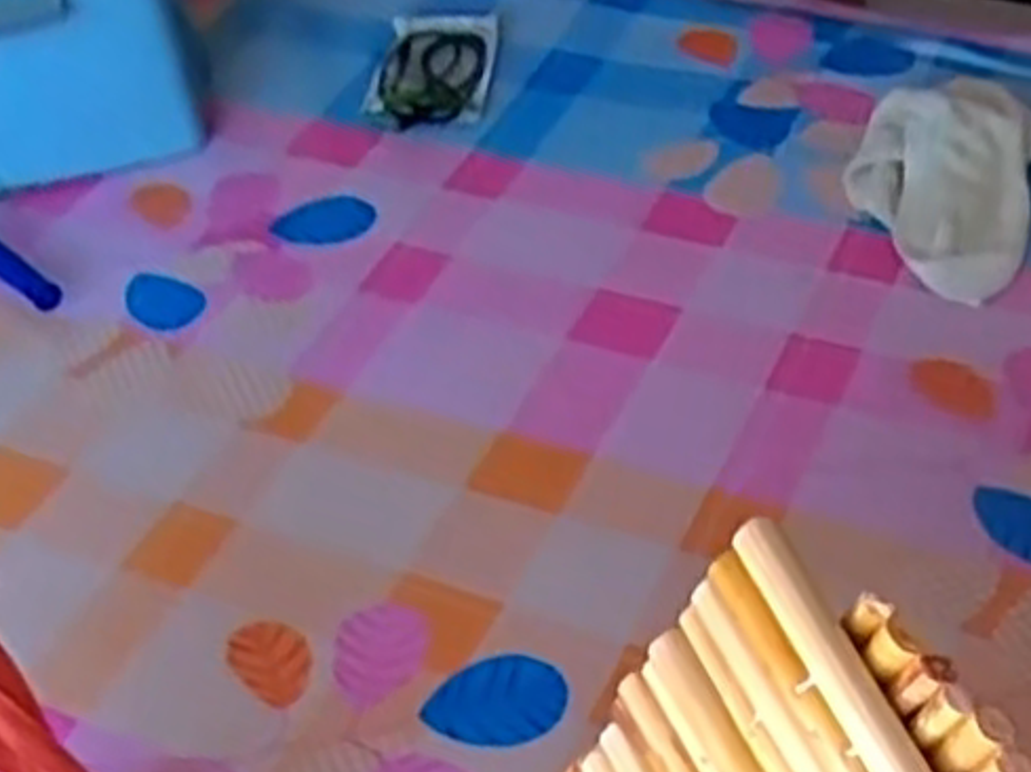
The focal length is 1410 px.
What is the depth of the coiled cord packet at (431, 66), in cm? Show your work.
Opposite edges: (372, 75), (494, 74)
Physical size ≈ 11.7 cm
Size in pixels = √((494 - 372)² + (75 - 74)²) = 122 px
Distance = focal length · physical size / size in pixels = 1410 · 11.7 / 122 = 135.2 cm
